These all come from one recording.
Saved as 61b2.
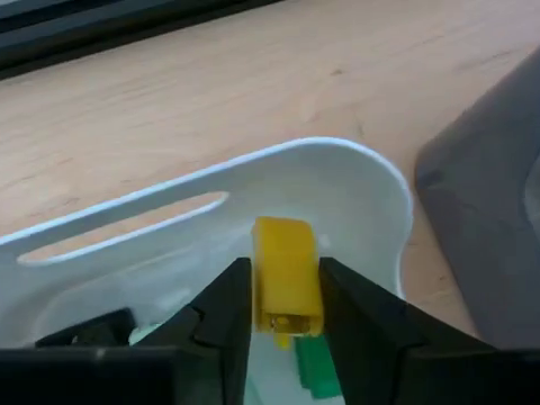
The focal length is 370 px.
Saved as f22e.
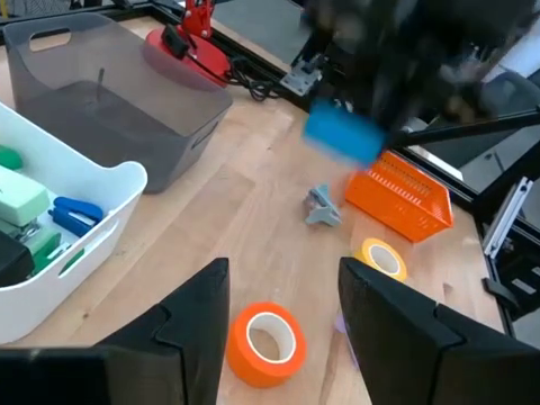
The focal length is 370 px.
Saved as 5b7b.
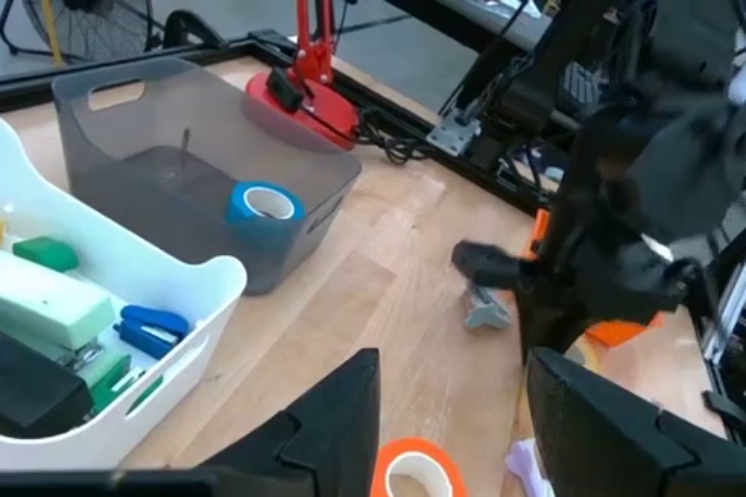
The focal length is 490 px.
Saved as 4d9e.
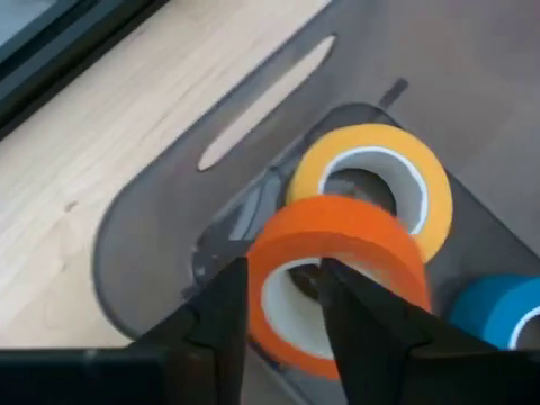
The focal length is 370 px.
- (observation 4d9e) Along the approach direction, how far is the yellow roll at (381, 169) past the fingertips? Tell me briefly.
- 1.8 inches along the approach axis.
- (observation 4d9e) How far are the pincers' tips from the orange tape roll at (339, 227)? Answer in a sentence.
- I'd put it at 0.8 inches.
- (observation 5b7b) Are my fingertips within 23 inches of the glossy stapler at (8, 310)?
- Yes
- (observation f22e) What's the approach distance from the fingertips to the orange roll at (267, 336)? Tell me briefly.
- 6.1 inches more.
